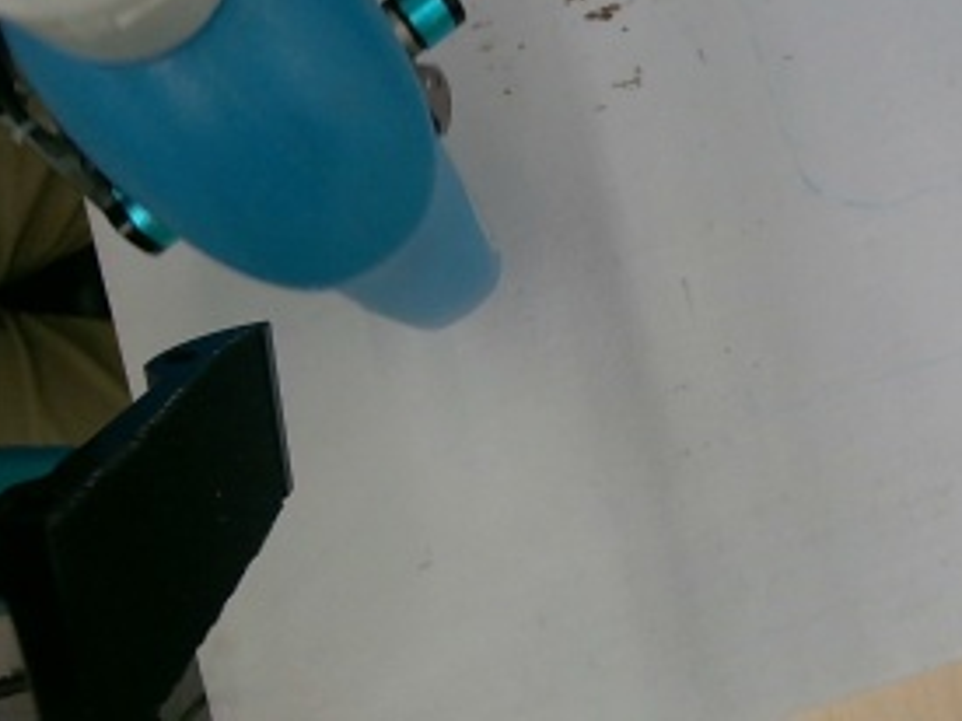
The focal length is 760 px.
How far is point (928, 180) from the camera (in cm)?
33.5
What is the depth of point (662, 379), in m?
0.322
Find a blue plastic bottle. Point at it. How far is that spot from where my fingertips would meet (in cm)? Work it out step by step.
Where the fingertips would meet: pixel (618, 344), depth ≈ 11.2 cm
Blue plastic bottle: pixel (257, 131), depth ≈ 11.1 cm
Forward = object depth - fingertip depth = 11.1 - 11.2 = -0.1 cm
Right of the fingertips ≈ -5.3 cm
Down from the fingertips ≈ -3.1 cm
Straight-line distance = √(forward² + right² + down²) = √((-0.1)² + (-5.3)² + (-3.1)²) = 6.1 cm
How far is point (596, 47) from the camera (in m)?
0.337
